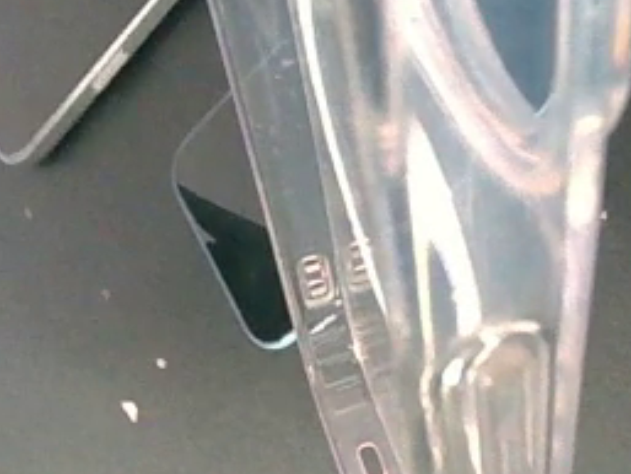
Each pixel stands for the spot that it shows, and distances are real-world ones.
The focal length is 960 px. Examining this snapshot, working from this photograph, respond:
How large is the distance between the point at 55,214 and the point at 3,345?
0.152 feet

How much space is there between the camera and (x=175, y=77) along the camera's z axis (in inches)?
11.76

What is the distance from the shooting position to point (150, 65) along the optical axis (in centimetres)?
30.6

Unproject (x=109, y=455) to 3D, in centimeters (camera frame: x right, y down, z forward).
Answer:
(-5.9, 6.4, 29.7)

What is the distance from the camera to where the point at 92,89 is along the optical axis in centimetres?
31.8

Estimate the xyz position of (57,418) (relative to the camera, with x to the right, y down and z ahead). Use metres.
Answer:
(-0.077, 0.055, 0.312)

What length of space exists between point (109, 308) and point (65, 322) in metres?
0.020

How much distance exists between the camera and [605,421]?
8.08 inches

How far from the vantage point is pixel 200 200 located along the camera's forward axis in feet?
0.918

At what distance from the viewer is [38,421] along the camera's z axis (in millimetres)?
317

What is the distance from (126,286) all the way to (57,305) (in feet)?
0.101

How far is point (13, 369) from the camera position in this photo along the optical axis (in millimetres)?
327

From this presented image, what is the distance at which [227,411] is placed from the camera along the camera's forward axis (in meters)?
0.271

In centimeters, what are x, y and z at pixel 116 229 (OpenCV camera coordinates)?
(-5.9, -0.2, 30.6)

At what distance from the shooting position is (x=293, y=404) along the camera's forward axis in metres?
0.258
